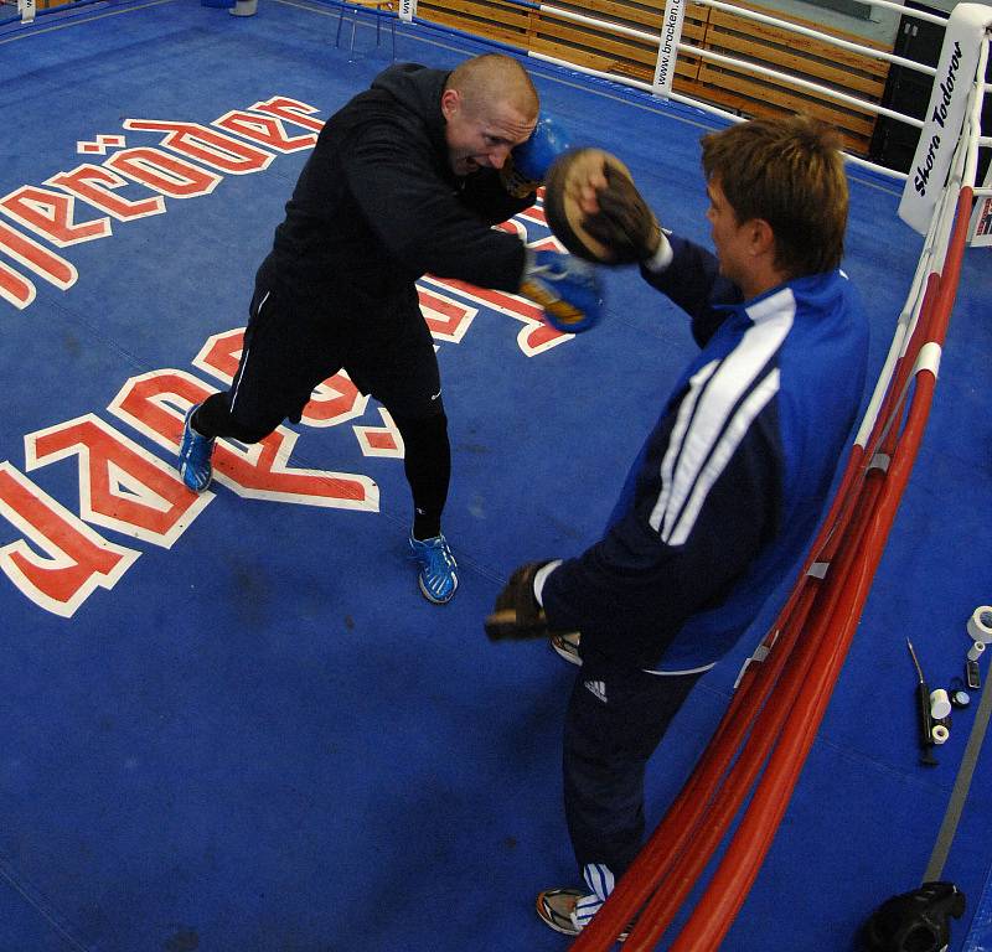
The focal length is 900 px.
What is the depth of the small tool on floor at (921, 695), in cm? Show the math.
Opposite edges: (912, 641), (926, 766)
Physical size ≈ 34.7 cm
Size in pixels = √((926 - 912)² + (766 - 641)²) = 126 px
Depth = focal length · physical size / size in pixels = 900 · 34.7 / 126 = 247.9 cm
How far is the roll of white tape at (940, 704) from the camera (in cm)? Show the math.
Opposite edges: (940, 688), (940, 720)
Physical size ≈ 9.0 cm
Size in pixels = 720 - 688 = 32 px
Depth = focal length · physical size / size in pixels = 900 · 9.0 / 32 = 253.1 cm
